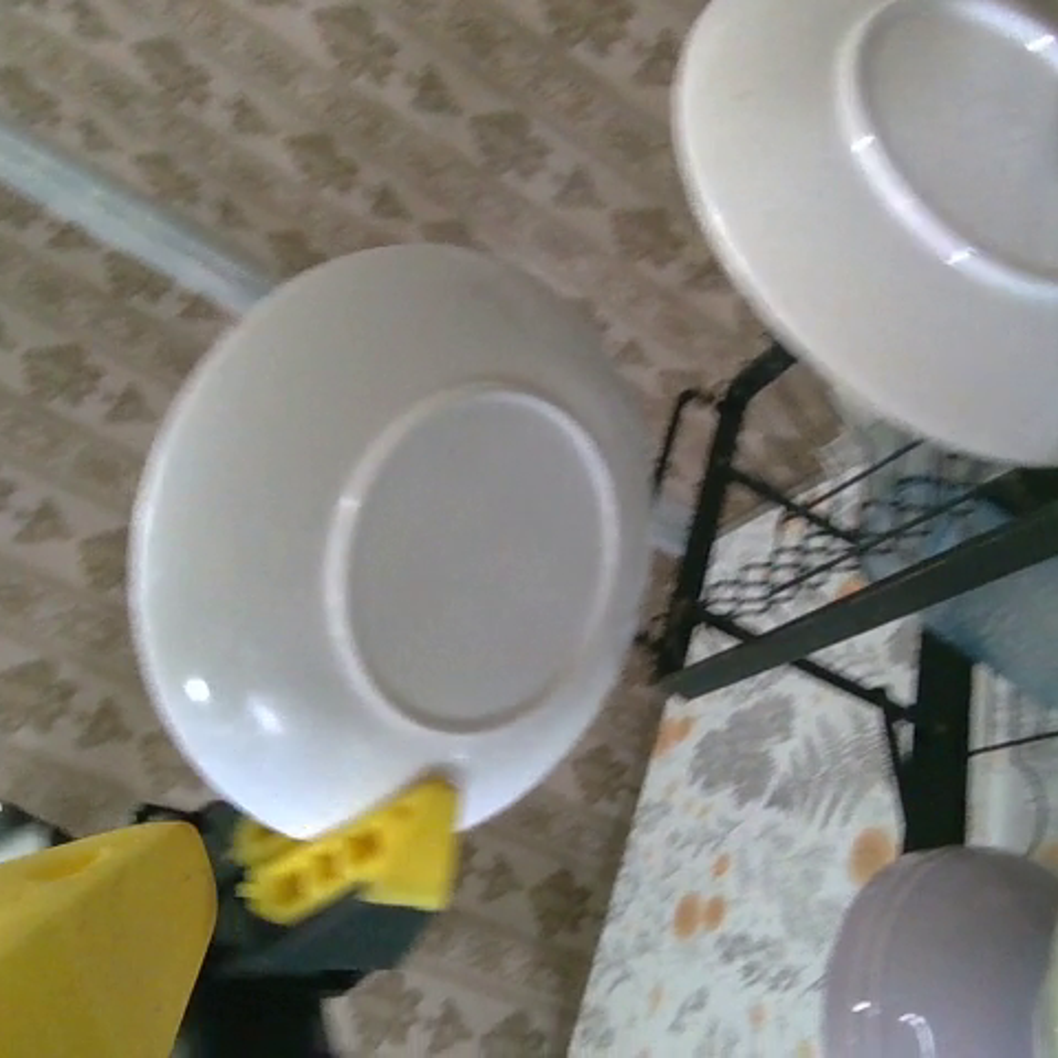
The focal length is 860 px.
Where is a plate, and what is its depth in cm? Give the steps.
Position in the image: (389, 527)
Edges: (389, 250), (389, 794)
Size in the image = 794 - 250 = 544 px
Real size ~ 16.1 cm
Depth = focal length * real size / size in the image = 860 * 16.1 / 544 = 25.5 cm
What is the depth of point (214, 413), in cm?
21.8
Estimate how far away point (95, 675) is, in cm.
77.0
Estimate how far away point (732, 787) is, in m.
0.76
